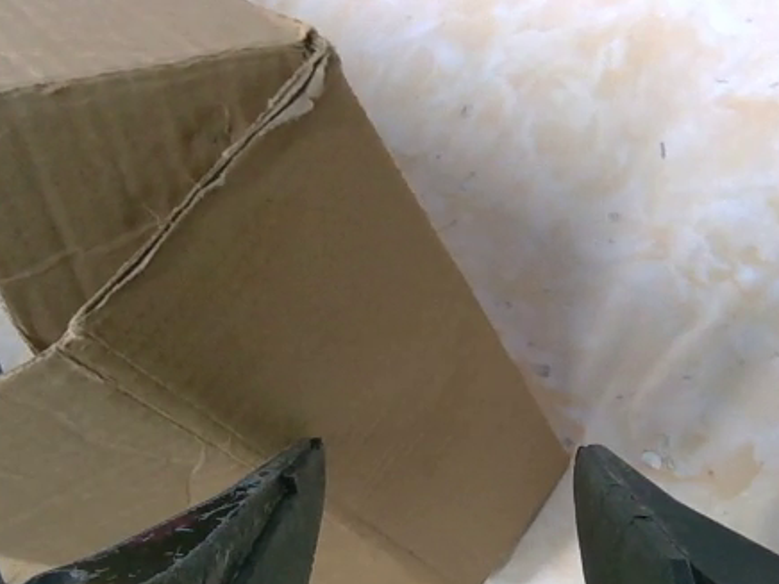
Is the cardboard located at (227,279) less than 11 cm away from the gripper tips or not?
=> Yes
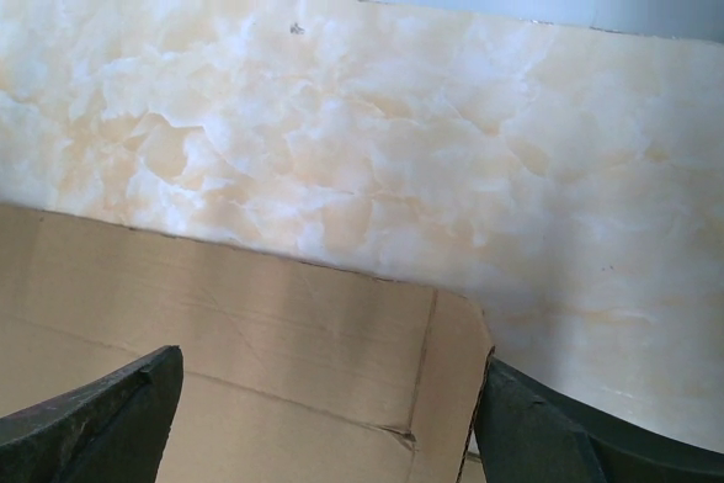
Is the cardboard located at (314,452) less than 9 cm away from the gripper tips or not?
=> Yes
